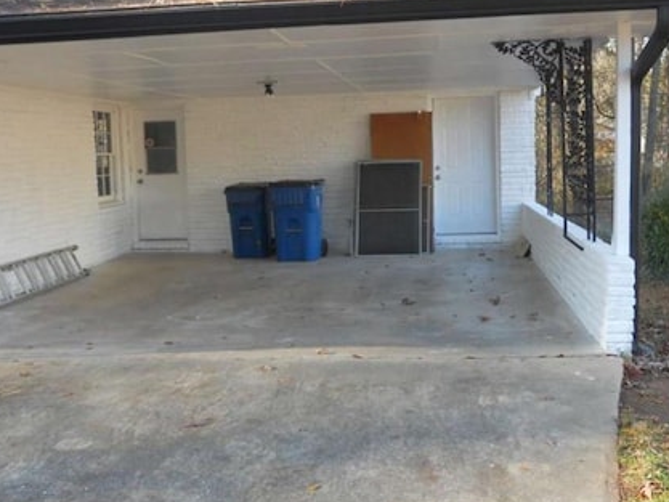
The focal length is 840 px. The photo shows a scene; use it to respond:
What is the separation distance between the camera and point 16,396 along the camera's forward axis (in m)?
5.22

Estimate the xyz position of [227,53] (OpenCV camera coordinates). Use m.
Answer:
(-0.88, -1.62, 6.79)

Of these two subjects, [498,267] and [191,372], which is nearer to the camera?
[191,372]

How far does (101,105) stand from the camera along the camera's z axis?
1143 cm

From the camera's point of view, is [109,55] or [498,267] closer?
[109,55]

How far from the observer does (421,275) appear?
31.9ft

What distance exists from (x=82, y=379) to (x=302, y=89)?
6.04 metres

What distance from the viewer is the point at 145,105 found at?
12.1 metres

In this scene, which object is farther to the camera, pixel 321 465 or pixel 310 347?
pixel 310 347

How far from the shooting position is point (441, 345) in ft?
20.2

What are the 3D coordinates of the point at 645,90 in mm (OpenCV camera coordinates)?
(7280, -3765, 19731)

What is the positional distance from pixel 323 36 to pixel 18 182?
4.60 meters

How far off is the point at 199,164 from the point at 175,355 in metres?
6.39

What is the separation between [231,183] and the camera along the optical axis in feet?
39.6

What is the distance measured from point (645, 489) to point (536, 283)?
17.6 ft

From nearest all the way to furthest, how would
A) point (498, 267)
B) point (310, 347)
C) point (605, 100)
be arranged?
1. point (310, 347)
2. point (498, 267)
3. point (605, 100)

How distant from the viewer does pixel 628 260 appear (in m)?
5.87

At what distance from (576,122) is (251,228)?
17.1 feet

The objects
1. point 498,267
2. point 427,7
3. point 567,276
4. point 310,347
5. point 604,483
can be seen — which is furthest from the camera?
point 498,267

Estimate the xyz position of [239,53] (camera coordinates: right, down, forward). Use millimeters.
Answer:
(-782, -1630, 6823)

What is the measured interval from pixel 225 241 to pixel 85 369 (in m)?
6.51

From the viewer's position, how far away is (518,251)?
1125 cm

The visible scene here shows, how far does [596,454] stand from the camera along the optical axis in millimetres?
4118
